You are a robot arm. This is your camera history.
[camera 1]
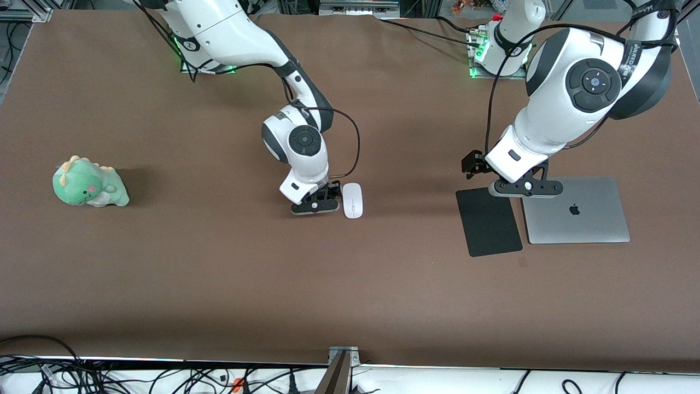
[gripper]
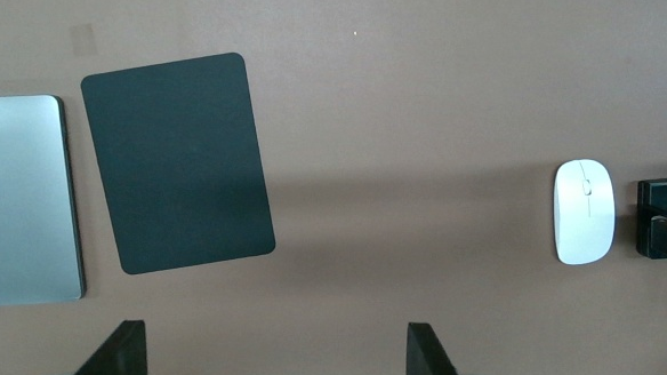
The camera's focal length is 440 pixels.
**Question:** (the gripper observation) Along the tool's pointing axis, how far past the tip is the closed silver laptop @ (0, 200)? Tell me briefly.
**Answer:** Approximately 0.273 metres.

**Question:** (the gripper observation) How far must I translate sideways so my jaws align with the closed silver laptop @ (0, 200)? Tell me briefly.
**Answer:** That's 0.293 metres left.

